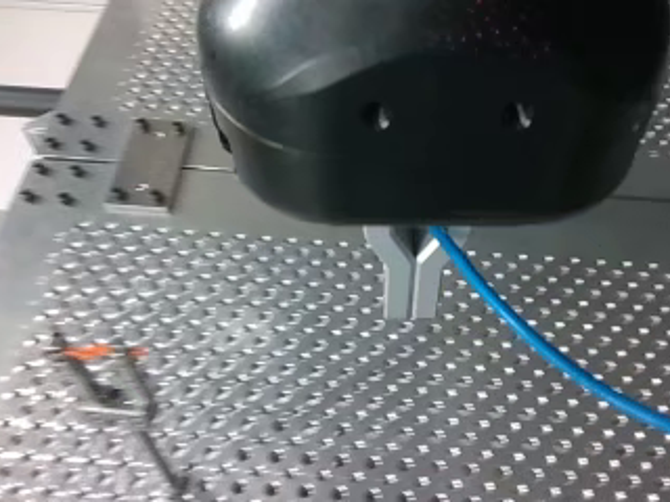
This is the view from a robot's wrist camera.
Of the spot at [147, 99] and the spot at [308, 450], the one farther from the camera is the spot at [147, 99].
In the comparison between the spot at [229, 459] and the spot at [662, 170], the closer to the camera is the spot at [229, 459].
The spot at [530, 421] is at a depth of four hundred six millimetres.
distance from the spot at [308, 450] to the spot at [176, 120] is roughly three hundred twenty millimetres
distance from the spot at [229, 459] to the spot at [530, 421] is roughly one hundred ninety-four millimetres
